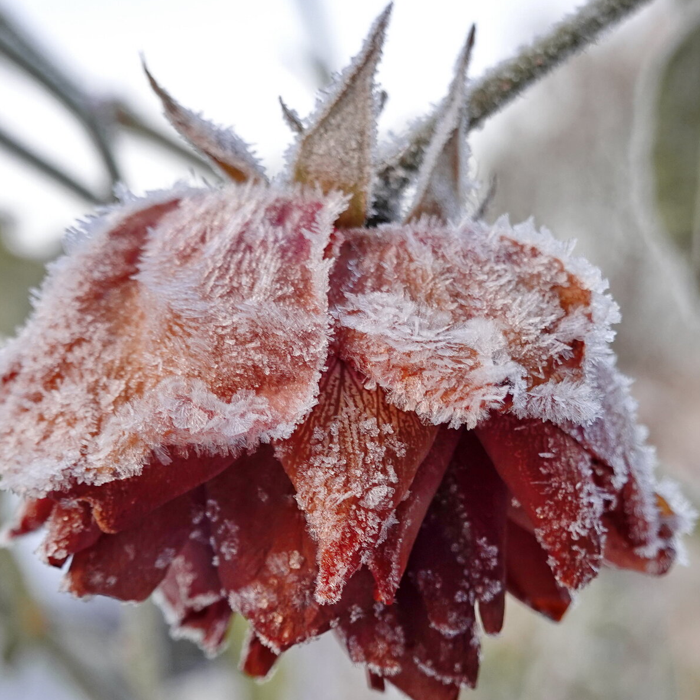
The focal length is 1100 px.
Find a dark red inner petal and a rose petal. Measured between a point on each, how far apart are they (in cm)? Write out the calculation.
Dark red inner petal: at (352, 469), depth: about 9.6 cm
Rose petal: at (159, 342), depth: about 9.9 cm
Gap across the image: about 2.1 cm
Depth gap = 9.9 - 9.6 = 0.3 cm
Distance = sqrt(gap across the image^2 + depth gap^2) = sqrt(2.1^2 + 0.3^2) = 2.1 cm
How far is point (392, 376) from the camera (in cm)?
9.6
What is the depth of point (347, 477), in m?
0.10
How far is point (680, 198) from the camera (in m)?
0.16
